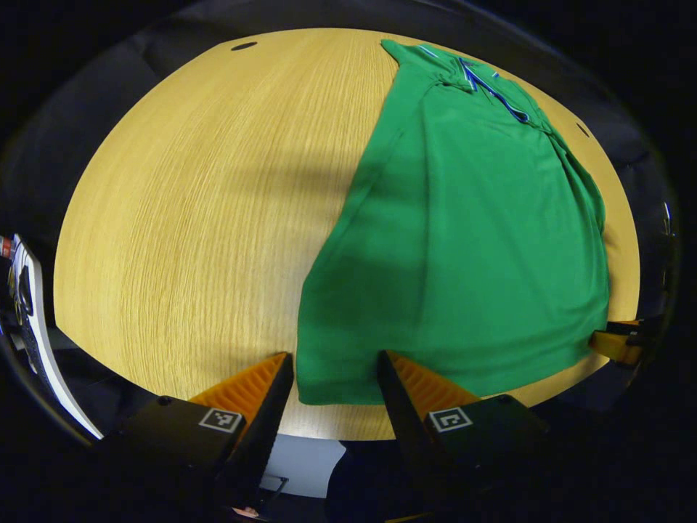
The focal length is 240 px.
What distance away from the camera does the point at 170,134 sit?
0.197m

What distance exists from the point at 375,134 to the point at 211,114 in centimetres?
21.4

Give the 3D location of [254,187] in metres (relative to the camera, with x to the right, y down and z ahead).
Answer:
(-0.080, -0.072, 0.178)

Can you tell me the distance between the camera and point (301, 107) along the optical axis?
0.660 ft

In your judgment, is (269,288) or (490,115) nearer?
(269,288)

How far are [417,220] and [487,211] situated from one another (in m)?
0.075

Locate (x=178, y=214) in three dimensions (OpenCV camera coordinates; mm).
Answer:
(-160, -51, 172)

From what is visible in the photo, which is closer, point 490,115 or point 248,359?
point 248,359

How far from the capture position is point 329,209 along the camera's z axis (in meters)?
0.177

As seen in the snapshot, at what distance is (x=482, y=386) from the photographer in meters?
0.149

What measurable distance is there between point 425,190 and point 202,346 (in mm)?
239

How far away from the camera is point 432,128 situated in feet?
0.652

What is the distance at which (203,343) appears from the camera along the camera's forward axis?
153 mm

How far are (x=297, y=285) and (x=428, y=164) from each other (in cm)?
16.7

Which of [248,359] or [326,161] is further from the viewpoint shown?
[326,161]

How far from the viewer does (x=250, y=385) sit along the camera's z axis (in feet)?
0.332

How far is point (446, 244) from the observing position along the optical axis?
173 millimetres

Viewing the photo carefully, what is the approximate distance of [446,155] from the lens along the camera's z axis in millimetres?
193

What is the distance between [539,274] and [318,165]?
9.41 inches

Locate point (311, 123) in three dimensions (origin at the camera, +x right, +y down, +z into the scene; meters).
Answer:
(-0.036, -0.160, 0.195)

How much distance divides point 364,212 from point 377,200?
0.054 ft
